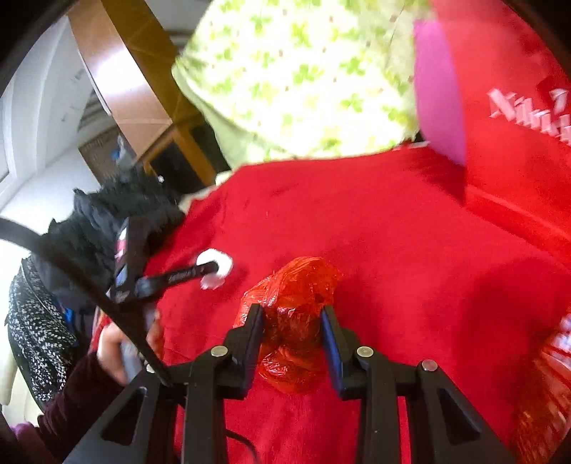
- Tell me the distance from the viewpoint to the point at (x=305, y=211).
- Roughly 0.476 m from the viewpoint.
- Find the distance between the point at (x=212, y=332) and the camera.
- 0.341 m.
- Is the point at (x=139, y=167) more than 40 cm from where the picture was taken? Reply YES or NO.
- YES
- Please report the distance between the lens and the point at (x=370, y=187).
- Its depth is about 0.427 m.
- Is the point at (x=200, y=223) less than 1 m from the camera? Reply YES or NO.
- YES
